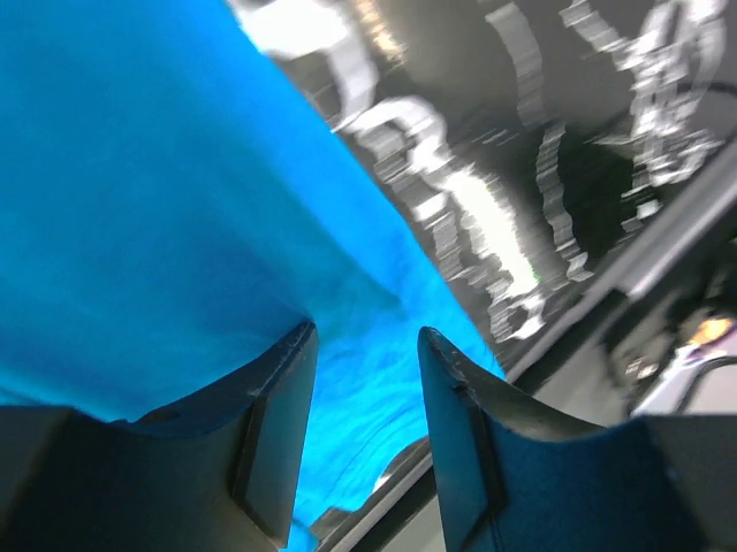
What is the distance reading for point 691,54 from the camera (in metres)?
0.187

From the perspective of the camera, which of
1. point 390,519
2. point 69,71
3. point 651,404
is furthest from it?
point 651,404

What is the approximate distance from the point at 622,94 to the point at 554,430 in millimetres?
164

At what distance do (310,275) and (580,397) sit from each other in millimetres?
209

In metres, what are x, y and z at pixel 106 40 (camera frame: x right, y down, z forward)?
(-0.055, -0.050, 0.092)

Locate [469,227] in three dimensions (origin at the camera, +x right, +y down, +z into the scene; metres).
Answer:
(0.037, -0.020, 0.169)

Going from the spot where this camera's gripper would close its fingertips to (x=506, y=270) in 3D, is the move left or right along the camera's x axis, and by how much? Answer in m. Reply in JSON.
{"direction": "right", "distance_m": 0.059}

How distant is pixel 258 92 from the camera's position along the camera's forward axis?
111 mm

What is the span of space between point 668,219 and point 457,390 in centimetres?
22.6

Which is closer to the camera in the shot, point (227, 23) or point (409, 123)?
point (227, 23)

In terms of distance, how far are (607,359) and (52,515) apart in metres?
0.283

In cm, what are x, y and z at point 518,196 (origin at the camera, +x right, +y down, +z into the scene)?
(5.8, -3.3, 17.4)

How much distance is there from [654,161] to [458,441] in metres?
0.185

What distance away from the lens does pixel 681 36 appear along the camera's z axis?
17.9cm

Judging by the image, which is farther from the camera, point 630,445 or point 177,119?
point 177,119

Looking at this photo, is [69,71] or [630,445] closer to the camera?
[630,445]

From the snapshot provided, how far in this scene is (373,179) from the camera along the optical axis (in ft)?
0.458

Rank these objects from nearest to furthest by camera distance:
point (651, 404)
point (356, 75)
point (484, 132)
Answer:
1. point (356, 75)
2. point (484, 132)
3. point (651, 404)

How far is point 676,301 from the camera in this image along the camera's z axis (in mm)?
261

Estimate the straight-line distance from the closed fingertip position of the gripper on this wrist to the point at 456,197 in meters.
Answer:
0.059

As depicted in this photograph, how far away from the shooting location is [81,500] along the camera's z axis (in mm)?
39

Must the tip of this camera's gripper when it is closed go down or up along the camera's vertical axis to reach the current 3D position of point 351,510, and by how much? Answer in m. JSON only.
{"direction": "down", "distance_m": 0.087}

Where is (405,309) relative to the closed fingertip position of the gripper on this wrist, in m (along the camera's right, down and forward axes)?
(0.015, -0.008, 0.016)

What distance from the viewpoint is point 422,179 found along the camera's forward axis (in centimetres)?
14.8

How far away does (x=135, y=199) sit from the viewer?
0.356ft

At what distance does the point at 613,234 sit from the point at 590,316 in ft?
0.192

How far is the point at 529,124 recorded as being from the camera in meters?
0.160
